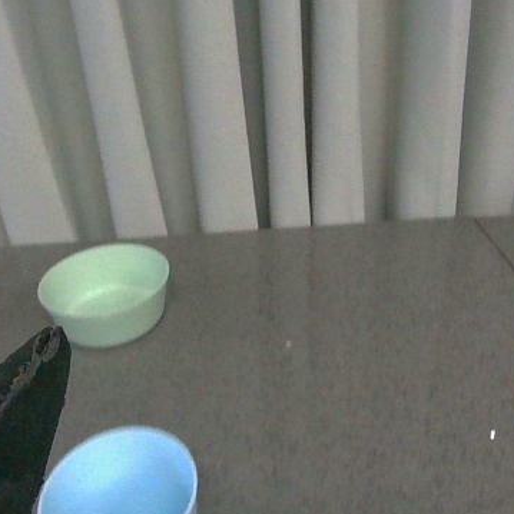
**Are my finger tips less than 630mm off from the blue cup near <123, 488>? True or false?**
true

